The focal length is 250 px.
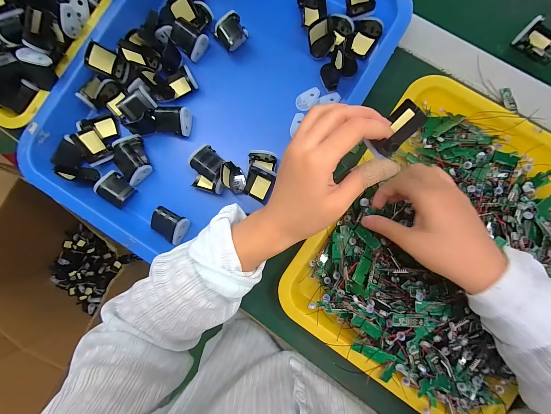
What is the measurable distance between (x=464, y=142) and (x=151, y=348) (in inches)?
15.45

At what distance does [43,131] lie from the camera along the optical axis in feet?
1.01

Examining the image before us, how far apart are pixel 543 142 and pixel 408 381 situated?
0.30 metres

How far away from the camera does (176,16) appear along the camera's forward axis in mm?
316

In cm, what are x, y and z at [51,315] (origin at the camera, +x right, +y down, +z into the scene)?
(-83.6, 40.2, 91.3)

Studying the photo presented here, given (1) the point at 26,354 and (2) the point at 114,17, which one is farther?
(1) the point at 26,354

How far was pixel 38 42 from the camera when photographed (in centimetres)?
28.3

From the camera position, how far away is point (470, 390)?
0.25m

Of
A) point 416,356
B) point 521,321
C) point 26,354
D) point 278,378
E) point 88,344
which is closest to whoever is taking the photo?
point 521,321

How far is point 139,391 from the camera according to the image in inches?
7.80

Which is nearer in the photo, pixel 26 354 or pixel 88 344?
pixel 88 344

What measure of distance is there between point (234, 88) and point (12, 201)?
82.2 cm

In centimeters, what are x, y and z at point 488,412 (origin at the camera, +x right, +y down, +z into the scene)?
(21.7, 20.9, 24.9)

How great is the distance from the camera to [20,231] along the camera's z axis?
0.77 m

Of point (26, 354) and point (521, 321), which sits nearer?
point (521, 321)

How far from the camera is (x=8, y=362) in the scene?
634 mm

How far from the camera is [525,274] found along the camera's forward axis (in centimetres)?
18.5

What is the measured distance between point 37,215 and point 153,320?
2.929ft

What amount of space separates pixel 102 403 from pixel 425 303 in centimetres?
29.2

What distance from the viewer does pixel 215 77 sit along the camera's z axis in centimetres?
34.0

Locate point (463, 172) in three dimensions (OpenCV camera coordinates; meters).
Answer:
(0.215, -0.040, 0.281)

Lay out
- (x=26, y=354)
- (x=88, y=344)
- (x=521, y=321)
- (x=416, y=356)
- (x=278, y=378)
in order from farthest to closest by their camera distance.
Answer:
(x=26, y=354) > (x=278, y=378) > (x=416, y=356) > (x=88, y=344) > (x=521, y=321)

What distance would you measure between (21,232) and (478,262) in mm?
1124
